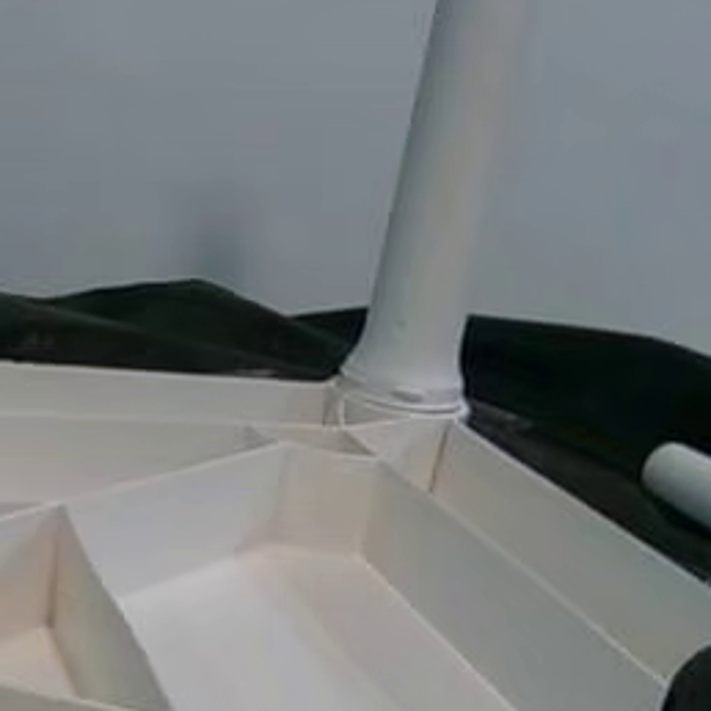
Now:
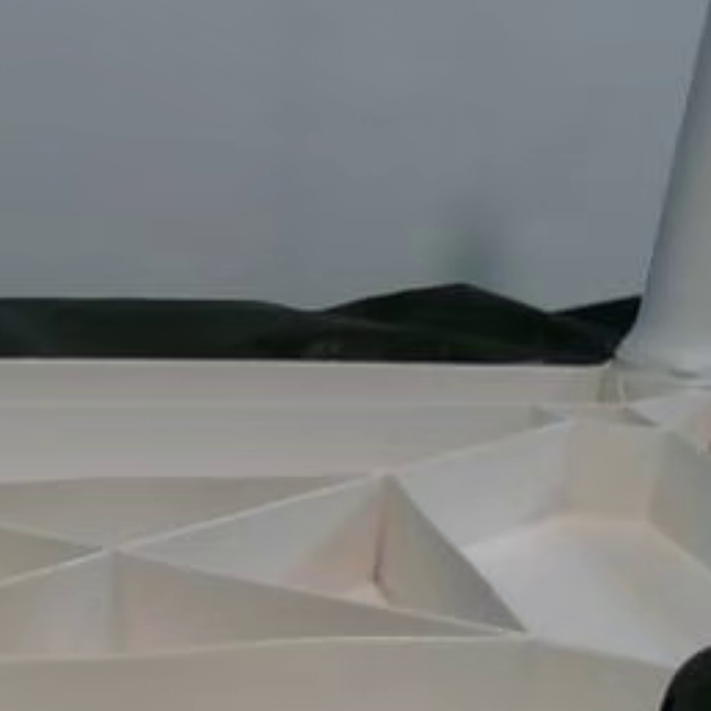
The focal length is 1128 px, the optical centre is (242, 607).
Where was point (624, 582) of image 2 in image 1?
[328, 628]
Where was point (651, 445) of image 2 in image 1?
[366, 477]
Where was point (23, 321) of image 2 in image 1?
out of view
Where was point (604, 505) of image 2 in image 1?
[316, 537]
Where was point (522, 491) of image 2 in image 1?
[226, 520]
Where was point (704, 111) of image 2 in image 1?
[428, 117]
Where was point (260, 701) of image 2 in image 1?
out of view
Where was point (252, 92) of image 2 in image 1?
out of view
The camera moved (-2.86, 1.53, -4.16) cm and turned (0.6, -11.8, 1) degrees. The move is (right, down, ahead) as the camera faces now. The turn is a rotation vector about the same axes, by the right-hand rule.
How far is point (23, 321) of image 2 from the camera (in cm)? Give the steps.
In image 1: out of view, so can't triangulate
Estimated depth ≈ 56.0 cm
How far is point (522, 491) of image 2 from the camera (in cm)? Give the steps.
In image 1: (226, 520)
Lens distortion: small
Without the rotation = (226, 520) rotated by (-0.6, 11.8, -1) degrees = (459, 529)
Parallax in x = 459 − 522 = -63 px
Pixels from centre = 459 − 242 = 217 px
Depth = (focal length × move right − pixels from centre × move ahead) / parallax = (1128 × (-2.86) − 217 × (-4.16)) / (-63) = (-3226.08 − (-902.72)) / (-63) = -2323.36 / (-63) = 36.9 cm
